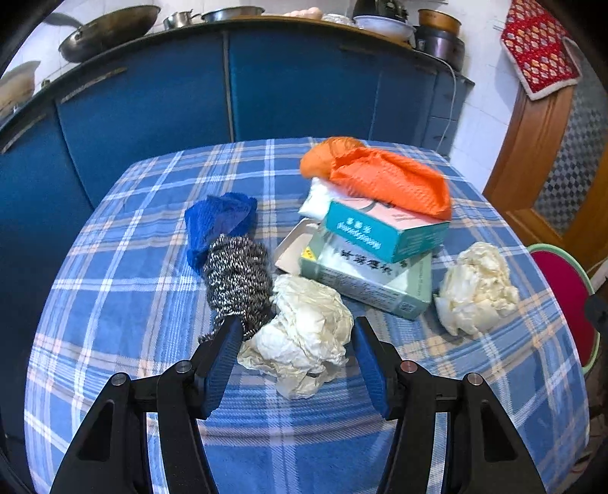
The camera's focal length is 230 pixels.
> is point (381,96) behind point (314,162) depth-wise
Yes.
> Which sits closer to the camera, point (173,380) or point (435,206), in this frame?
Point (173,380).
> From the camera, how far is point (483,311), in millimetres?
About 112 millimetres.
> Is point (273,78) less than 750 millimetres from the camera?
Yes.
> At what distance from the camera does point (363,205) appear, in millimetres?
About 131 millimetres.
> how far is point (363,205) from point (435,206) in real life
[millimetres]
About 46 millimetres.
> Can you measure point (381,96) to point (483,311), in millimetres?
About 768 millimetres.
